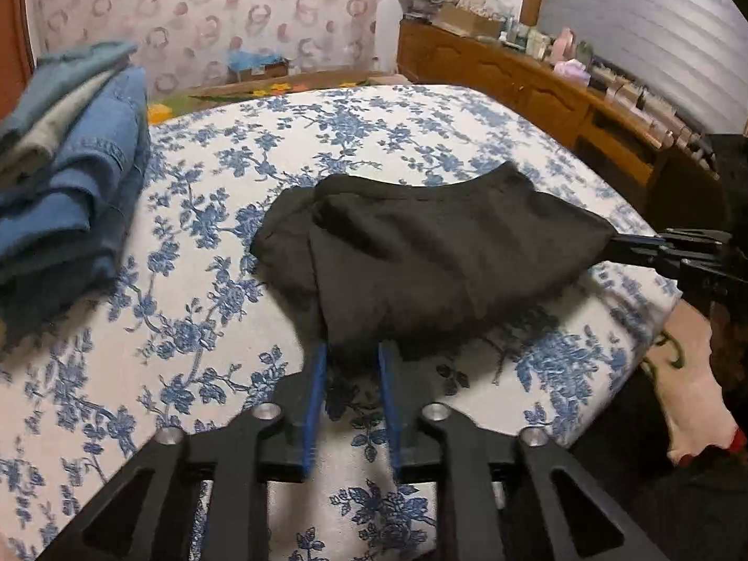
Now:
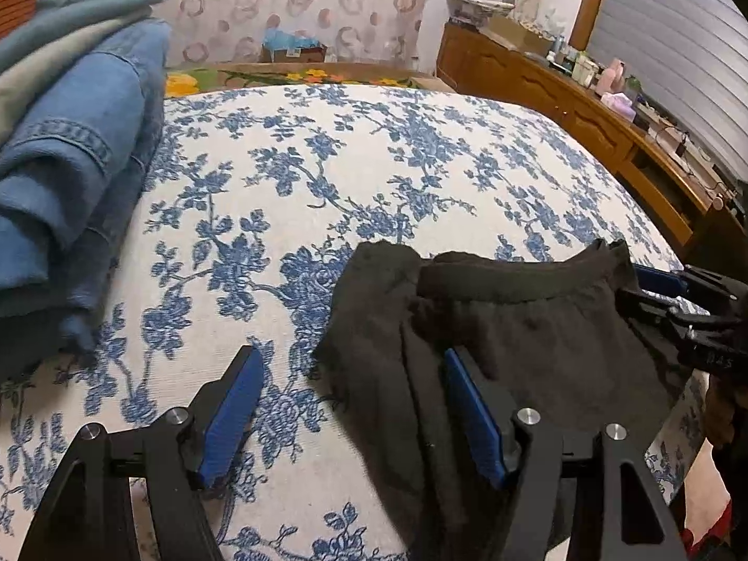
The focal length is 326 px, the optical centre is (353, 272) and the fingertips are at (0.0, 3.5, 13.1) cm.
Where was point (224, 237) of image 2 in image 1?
[200, 206]
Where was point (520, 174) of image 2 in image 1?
[430, 137]
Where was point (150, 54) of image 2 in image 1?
[136, 94]
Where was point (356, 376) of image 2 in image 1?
[277, 265]
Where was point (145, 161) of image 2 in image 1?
[142, 169]
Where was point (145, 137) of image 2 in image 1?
[139, 153]
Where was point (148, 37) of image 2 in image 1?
[132, 81]
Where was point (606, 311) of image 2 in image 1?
[489, 209]
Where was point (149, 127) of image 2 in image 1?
[141, 146]
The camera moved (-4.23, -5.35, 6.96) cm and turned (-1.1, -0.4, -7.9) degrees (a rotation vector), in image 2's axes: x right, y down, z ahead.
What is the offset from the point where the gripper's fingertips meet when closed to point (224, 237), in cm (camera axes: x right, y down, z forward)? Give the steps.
Match in image 1: (200, 206)
Lens distortion: too large to triangulate
Estimated depth ≈ 16.2 cm
Right of the camera ≈ -6.8 cm
Down from the camera ≈ -1.9 cm
Offset = (right, down, depth) - fingertips = (-6.8, -1.9, 16.2) - (0.0, 3.5, 13.1) = (-6.8, -5.4, 3.1) cm
Between the fingers? no
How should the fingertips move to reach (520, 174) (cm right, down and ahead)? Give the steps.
Match in image 1: (430, 137)
Lens distortion: too large to triangulate
Estimated depth ≈ 25.3 cm
Right of the camera ≈ 14.9 cm
Down from the camera ≈ -8.8 cm
Offset = (right, down, depth) - fingertips = (14.9, -8.8, 25.3) - (0.0, 3.5, 13.1) = (14.9, -12.3, 12.2) cm
Between the fingers? no
